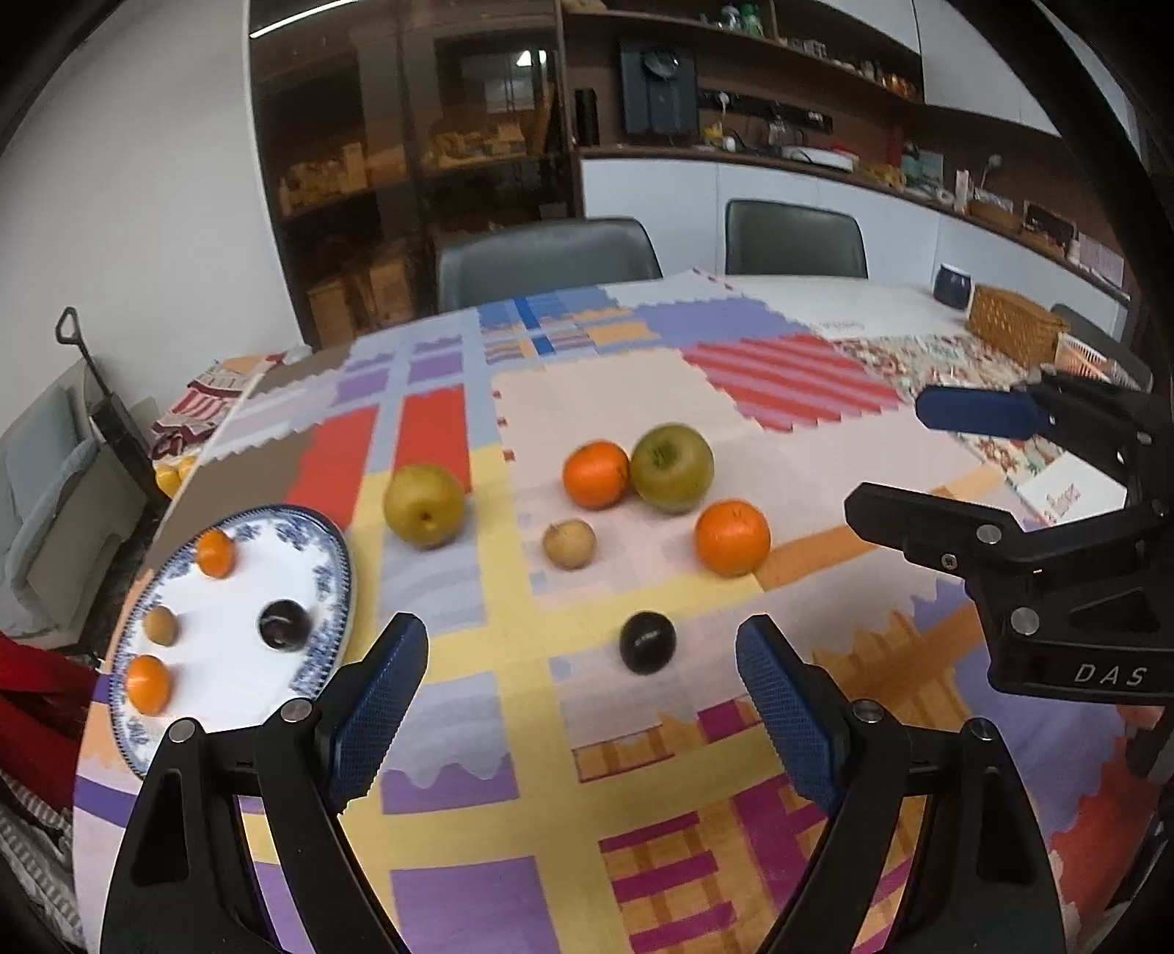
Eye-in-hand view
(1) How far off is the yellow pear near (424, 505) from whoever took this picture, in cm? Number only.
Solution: 23.5
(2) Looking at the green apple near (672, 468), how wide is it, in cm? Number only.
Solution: 4.7
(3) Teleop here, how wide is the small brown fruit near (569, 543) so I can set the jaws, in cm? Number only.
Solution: 2.9
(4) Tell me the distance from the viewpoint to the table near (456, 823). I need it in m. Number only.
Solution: 0.143
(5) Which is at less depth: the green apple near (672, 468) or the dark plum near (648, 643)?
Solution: dark plum
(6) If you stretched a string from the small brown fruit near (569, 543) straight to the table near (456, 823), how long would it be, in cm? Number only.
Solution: 14.5
